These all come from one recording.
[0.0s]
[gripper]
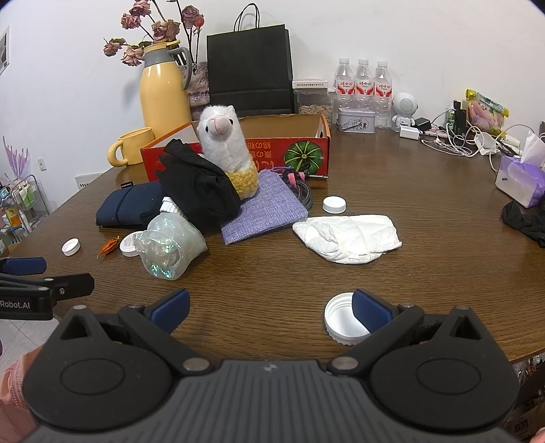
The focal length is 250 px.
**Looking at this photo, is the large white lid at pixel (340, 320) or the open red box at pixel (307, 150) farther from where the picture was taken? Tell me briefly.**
The open red box is deeper.

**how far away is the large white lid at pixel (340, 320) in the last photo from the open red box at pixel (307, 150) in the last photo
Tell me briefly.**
I get 265mm.

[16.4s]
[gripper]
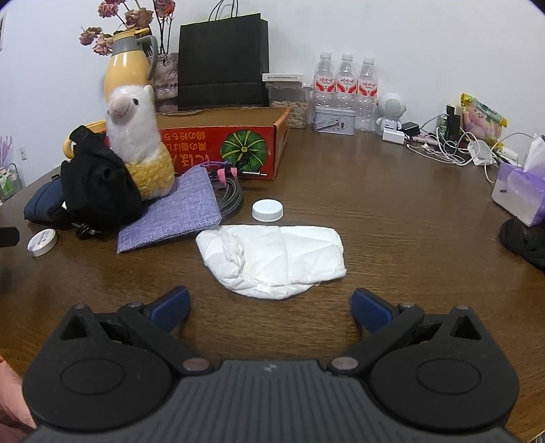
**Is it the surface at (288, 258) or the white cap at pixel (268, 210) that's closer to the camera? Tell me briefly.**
The surface at (288, 258) is the nearer one.

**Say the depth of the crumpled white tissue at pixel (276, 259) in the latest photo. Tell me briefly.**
About 172mm from the camera.

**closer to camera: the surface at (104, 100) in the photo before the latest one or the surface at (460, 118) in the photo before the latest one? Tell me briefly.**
The surface at (460, 118) in the photo before the latest one sits closer.

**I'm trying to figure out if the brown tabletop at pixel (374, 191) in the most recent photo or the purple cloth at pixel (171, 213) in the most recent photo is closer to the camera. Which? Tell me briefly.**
The nearer one is the purple cloth.

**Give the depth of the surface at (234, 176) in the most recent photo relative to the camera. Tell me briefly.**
Somewhere near 271mm.

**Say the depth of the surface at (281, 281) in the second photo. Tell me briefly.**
About 161mm from the camera.

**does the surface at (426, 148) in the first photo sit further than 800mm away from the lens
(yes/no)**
no

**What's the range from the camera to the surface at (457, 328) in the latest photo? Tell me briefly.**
About 71mm from the camera.

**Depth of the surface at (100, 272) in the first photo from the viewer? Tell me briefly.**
The camera is 243mm from the surface at (100, 272) in the first photo.

